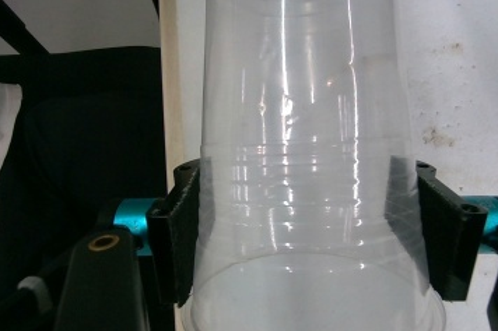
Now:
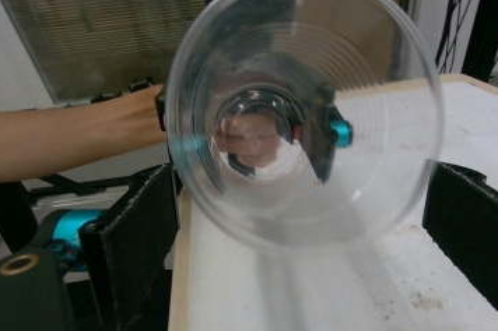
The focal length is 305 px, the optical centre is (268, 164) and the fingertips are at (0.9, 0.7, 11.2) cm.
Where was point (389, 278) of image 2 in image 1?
[406, 109]
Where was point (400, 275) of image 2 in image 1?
[421, 107]
